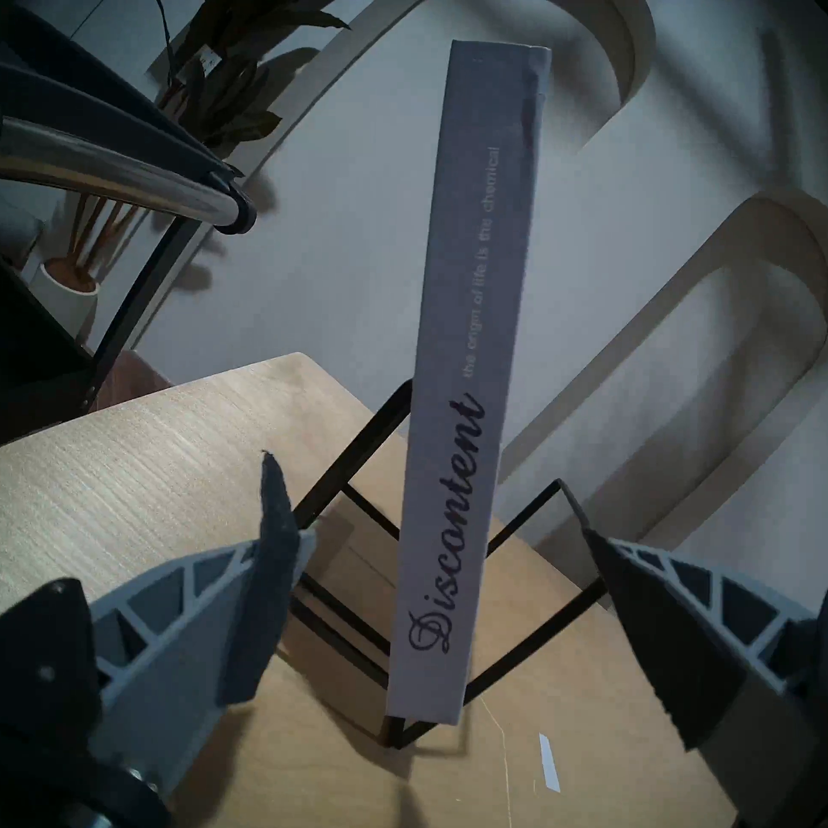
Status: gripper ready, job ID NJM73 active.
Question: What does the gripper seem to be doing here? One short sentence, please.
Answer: It seems to be either about to grasp a book standing in a black wire rack or to have just released it there.

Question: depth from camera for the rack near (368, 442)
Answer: 16.1cm

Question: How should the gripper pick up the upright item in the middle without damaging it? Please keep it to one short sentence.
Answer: Close the jaws gently on its two sides and lift it straight up out of the wire holder.

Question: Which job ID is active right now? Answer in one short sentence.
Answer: The active job ID is NJM73.

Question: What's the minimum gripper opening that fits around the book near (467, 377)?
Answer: 2.9cm

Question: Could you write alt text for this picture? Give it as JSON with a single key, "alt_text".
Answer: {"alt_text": "Open gripper jaws on either side of a grey book standing upright in a black wire rack on a light wooden table, with a potted plant in the background."}

